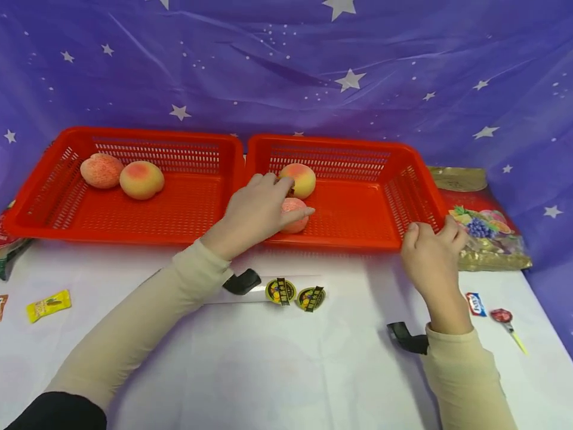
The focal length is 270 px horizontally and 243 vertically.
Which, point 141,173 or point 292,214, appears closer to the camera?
point 292,214

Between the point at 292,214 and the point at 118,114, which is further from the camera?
the point at 118,114

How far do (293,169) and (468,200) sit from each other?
37.3cm

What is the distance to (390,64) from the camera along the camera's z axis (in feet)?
1.532

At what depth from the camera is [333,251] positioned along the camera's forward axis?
0.551 m

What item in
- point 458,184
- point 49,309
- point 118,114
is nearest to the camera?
point 49,309

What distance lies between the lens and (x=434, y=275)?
0.390 metres

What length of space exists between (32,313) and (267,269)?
0.376m

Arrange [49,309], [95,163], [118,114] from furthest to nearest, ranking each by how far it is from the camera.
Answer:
[118,114]
[95,163]
[49,309]

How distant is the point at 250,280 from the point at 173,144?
36.4 cm

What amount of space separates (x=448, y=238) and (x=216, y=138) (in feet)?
1.433

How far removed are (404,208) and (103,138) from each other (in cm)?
62.0

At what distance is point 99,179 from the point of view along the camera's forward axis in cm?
48.2

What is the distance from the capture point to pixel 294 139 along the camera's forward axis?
1.903 feet

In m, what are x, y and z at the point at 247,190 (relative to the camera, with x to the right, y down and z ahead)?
(-0.051, -0.035, 0.353)

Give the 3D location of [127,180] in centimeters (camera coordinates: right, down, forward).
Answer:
(-29.6, -7.2, 47.6)

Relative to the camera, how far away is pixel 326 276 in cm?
51.1

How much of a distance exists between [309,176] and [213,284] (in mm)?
336

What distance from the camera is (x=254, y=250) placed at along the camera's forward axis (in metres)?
0.514

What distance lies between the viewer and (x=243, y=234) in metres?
0.309

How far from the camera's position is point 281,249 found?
527mm

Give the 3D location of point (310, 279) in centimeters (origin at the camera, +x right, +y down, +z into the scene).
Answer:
(4.2, 12.9, 50.4)

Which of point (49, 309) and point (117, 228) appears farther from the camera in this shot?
point (117, 228)
